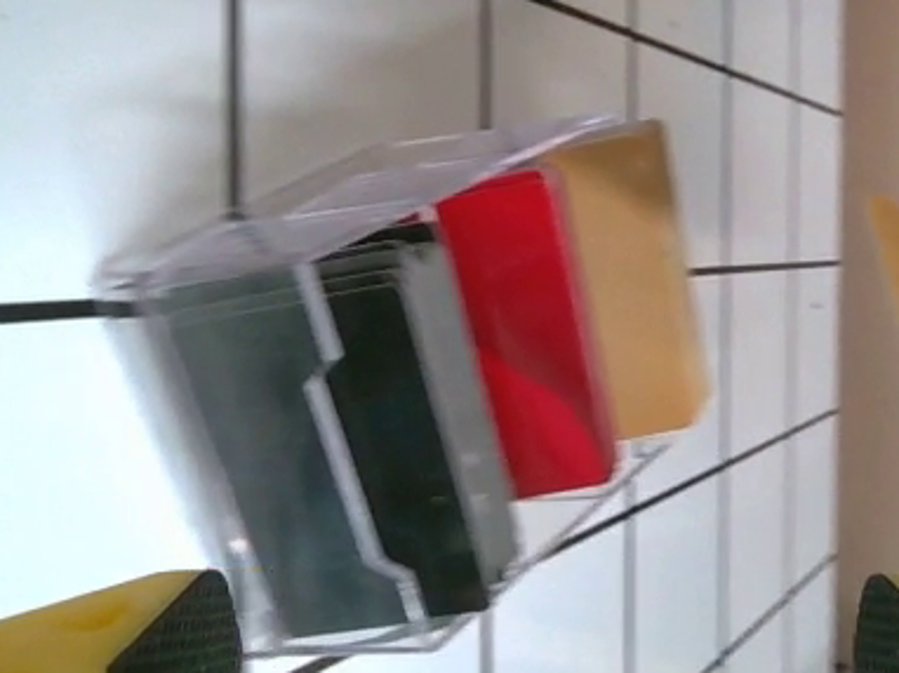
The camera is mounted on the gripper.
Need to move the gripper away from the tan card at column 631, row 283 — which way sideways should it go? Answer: left
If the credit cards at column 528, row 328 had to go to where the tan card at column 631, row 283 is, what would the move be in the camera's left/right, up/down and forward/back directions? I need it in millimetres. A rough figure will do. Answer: right: 27, then up: 11, then forward: 16
